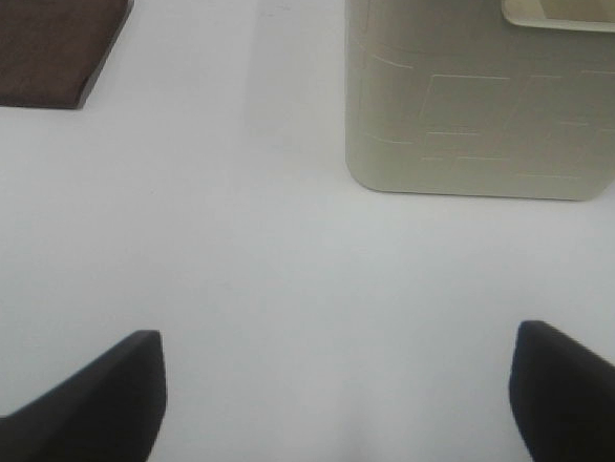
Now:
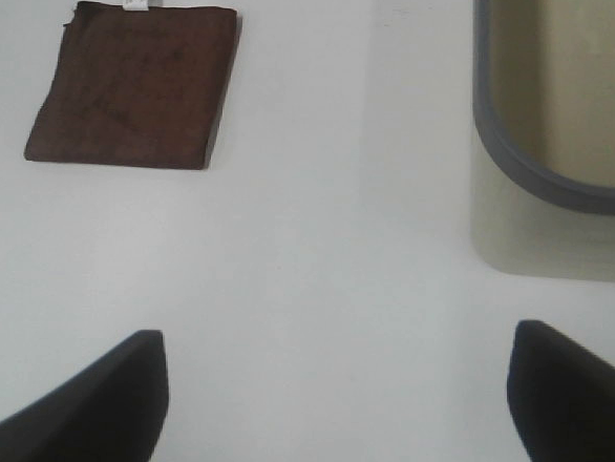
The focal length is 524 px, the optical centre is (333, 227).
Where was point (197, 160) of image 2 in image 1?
[71, 96]
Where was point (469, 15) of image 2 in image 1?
[340, 15]
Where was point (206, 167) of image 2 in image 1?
[80, 107]
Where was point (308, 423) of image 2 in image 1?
[174, 334]
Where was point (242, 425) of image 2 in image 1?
[94, 341]
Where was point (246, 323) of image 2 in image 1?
[109, 242]
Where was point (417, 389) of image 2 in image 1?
[295, 294]
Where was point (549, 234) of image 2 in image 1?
[409, 41]
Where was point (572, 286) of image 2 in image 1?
[437, 204]
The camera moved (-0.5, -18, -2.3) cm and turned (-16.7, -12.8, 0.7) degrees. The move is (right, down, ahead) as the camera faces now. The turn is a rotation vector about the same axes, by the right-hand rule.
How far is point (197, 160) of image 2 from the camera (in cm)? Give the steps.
Match in image 1: (71, 96)
Lens distortion: small
Corrected for the turn = (71, 96) rotated by (16.7, 12.8, -0.7) degrees = (181, -62)
Disparity in y = -62 - 160 = -222 px
Pixels from centre = -62 - 227 = -289 px
Depth = (focal length * move down - pixels from centre * move ahead) / disparity = (524 * (-18) - (-289) * (-2.3)) / (-222) = (-9432 - 664.7) / (-222) = -10096.7 / (-222) = 45.5 cm
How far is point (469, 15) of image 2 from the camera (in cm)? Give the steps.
Match in image 1: (340, 15)
Lens distortion: small
Corrected for the turn = (340, 15) rotated by (16.7, 12.8, -0.7) degrees = (469, -206)
Disparity in y = -206 - 15 = -221 px
Pixels from centre = -206 - 227 = -433 px
Depth = (focal length * move down - pixels from centre * move ahead) / disparity = (524 * (-18) - (-433) * (-2.3)) / (-221) = (-9432 - 995.9) / (-221) = -10427.9 / (-221) = 47.2 cm
